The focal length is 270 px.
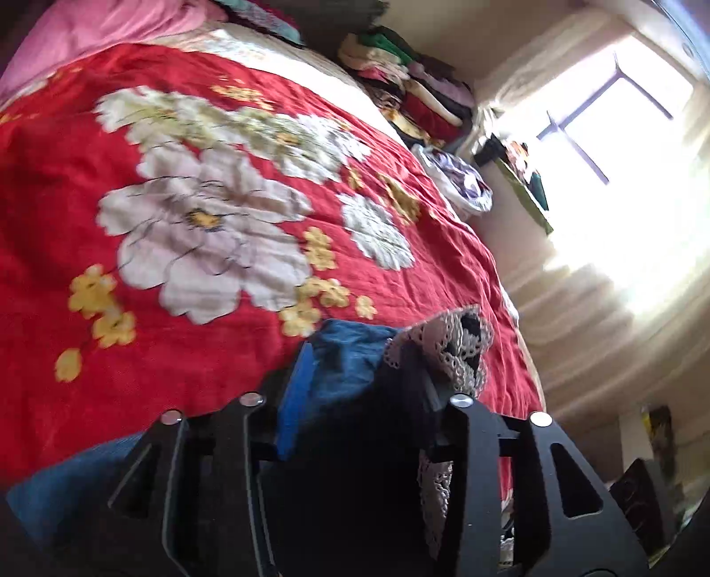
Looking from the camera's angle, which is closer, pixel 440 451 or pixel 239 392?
pixel 440 451

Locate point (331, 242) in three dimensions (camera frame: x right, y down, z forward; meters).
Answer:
(-0.020, -0.037, 0.240)

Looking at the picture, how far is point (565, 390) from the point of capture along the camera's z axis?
3.644 ft

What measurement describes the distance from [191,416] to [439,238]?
376mm

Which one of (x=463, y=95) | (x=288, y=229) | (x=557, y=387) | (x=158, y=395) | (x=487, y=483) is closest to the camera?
(x=487, y=483)

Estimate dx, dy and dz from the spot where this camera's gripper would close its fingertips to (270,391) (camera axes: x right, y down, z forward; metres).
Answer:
(-0.027, 0.000, -0.050)

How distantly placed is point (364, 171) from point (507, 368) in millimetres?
358

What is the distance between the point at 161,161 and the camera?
6.17 inches

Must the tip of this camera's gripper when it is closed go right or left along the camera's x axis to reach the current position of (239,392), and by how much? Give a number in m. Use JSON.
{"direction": "left", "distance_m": 0.061}

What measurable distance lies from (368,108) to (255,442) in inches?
37.04

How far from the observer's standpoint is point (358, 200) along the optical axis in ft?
1.045

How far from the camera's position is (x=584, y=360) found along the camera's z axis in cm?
106.9

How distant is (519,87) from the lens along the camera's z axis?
4.171ft

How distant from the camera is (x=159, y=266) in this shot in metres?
0.130

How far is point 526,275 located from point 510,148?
0.989 m

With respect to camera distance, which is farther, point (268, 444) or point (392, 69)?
point (392, 69)

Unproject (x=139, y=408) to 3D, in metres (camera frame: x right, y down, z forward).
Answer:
(-0.101, 0.059, 0.089)

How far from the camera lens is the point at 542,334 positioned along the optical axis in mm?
1287

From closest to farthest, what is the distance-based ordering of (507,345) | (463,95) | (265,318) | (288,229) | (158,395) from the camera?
(158,395)
(265,318)
(288,229)
(507,345)
(463,95)

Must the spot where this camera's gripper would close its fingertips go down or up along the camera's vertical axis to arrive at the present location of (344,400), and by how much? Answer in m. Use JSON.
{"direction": "down", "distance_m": 0.030}

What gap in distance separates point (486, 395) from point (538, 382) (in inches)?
10.20

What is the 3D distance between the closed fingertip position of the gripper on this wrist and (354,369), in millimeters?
34

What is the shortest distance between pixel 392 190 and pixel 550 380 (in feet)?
4.965

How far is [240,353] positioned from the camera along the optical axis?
0.141m

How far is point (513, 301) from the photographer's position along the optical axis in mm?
1414

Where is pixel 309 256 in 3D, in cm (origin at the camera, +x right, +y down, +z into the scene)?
(-3.6, -2.2, 21.4)

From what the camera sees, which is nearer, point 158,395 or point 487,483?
point 487,483
